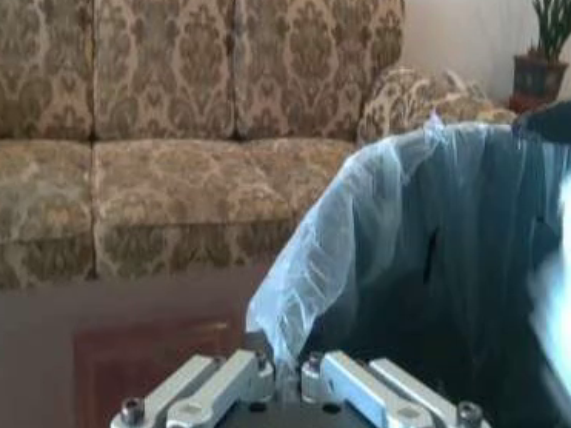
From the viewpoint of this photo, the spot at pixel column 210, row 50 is 1.91 m away.
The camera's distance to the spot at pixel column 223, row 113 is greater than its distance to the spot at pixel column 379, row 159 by 1.68 m.
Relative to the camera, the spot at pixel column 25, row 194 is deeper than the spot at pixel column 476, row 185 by 1.01 m.
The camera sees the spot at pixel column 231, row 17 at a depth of 1.94 m.
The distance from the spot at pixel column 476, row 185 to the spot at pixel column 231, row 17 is 1.77 m.
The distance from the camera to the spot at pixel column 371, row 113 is 2.11 m.
